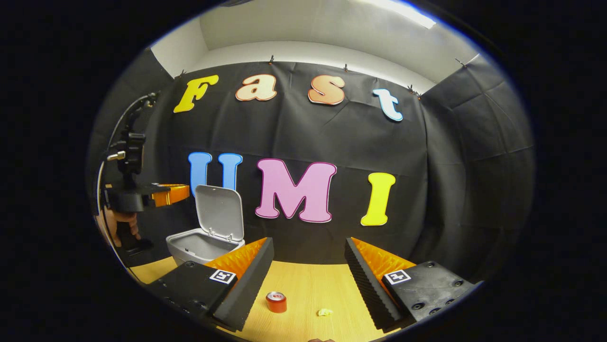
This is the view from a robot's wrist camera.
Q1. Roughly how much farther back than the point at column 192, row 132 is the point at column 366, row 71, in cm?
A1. The point at column 366, row 71 sits deeper in the scene than the point at column 192, row 132, by 40.8 centimeters.

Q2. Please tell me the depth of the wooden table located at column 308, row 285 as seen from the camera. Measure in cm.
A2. From the viewpoint of this photo, the wooden table located at column 308, row 285 is 52.8 centimeters away.

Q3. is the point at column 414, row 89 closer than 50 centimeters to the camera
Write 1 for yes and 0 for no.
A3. 0

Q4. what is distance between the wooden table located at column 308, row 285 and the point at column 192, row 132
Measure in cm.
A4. The distance of the wooden table located at column 308, row 285 from the point at column 192, row 132 is about 103.0 centimeters.

